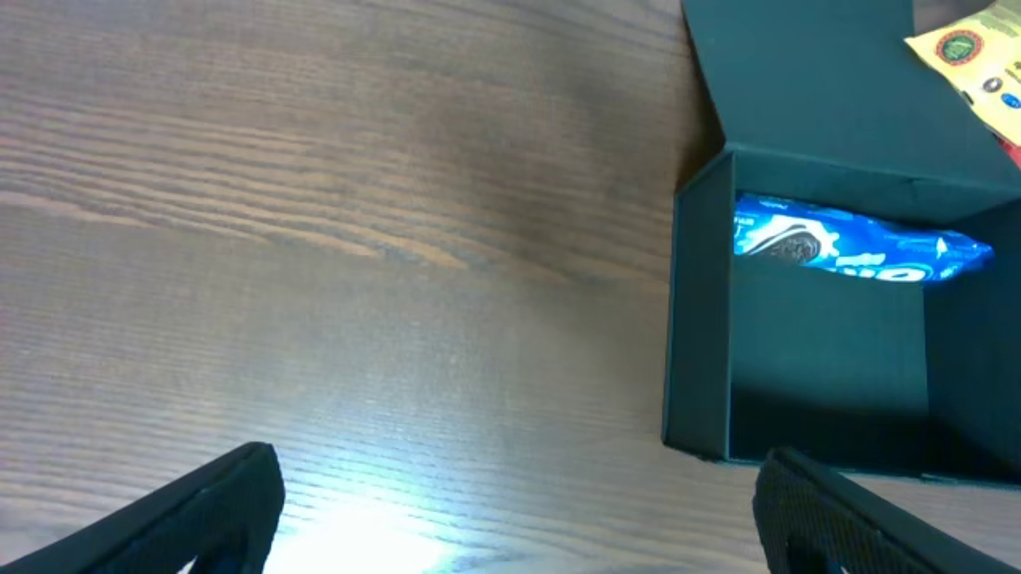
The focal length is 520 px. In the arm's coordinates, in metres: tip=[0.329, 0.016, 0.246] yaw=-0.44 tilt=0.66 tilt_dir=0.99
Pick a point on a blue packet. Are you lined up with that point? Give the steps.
Blue packet: pixel (814, 236)
Spot straight below the gripper: (471, 413)
Offset right in the image ≈ 0.218 m
Offset up in the image ≈ 0.114 m
Image right, in the arm's axes = (cos(yaw), sin(yaw)) = (cos(-0.44), sin(-0.44)) = (0.905, -0.426)
Image up, in the arm's axes = (-sin(yaw), cos(yaw)) = (0.426, 0.905)
Move = offset right · image right + offset up · image up = 0.218 · (0.905, -0.426) + 0.114 · (0.426, 0.905) = (0.246, 0.010) m
Target = tip + move = (0.329, 0.016) + (0.246, 0.010) = (0.575, 0.026) m
Length of the move = √(0.246² + 0.010²) = 0.246 m
Lined up (within 0.02 m)? 0.246 ≥ 0.02, so no
